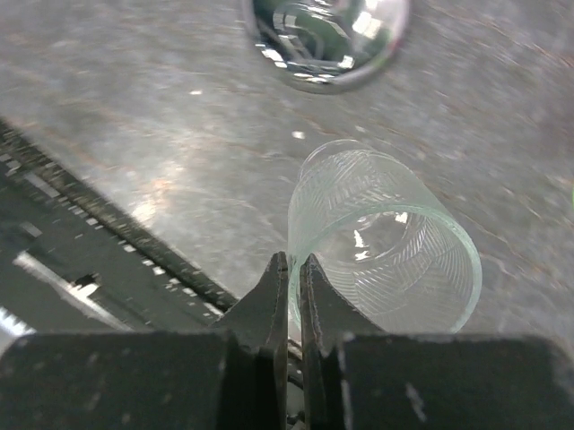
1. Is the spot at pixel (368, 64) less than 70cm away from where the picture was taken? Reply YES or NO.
YES
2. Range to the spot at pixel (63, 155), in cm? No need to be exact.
The spot at pixel (63, 155) is at a depth of 35cm.
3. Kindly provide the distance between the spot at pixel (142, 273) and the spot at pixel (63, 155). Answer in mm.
The spot at pixel (63, 155) lies at a distance from the spot at pixel (142, 273) of about 127mm.
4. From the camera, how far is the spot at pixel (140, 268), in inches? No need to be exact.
The spot at pixel (140, 268) is at a depth of 14in.
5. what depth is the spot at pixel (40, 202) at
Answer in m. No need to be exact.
The estimated depth of the spot at pixel (40, 202) from the camera is 0.35m.
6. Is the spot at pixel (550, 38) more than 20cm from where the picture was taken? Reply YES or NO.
YES
